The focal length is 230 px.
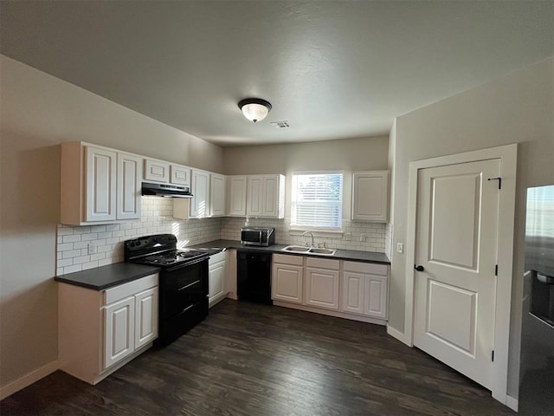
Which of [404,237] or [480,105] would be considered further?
[404,237]

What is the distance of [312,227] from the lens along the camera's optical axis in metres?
4.17

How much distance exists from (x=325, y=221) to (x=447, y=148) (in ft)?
7.00

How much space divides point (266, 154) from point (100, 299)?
3404 millimetres

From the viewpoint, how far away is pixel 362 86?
7.20 ft

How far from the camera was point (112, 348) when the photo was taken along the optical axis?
6.88 ft

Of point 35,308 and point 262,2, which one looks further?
point 35,308

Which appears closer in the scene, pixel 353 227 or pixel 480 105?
pixel 480 105

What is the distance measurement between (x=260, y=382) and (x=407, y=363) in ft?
5.13

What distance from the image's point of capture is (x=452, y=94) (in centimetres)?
232

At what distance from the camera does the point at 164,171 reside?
9.96 feet

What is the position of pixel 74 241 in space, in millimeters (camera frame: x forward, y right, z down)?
(2309, -2048, 338)

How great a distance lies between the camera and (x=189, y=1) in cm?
129

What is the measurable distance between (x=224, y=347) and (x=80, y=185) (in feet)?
7.35

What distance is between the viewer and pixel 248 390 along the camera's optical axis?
201 cm

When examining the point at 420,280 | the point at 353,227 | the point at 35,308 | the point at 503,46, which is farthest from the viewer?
the point at 353,227

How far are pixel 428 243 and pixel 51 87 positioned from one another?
13.5ft

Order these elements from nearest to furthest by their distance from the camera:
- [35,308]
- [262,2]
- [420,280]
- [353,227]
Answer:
1. [262,2]
2. [35,308]
3. [420,280]
4. [353,227]

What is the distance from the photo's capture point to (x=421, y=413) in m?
1.81

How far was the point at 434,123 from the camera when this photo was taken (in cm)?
252

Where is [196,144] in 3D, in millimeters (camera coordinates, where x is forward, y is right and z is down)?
(4047, -1438, -1130)

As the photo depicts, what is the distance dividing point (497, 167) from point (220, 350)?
10.8ft

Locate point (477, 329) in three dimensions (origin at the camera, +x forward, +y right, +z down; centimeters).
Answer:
(215, 189, 115)
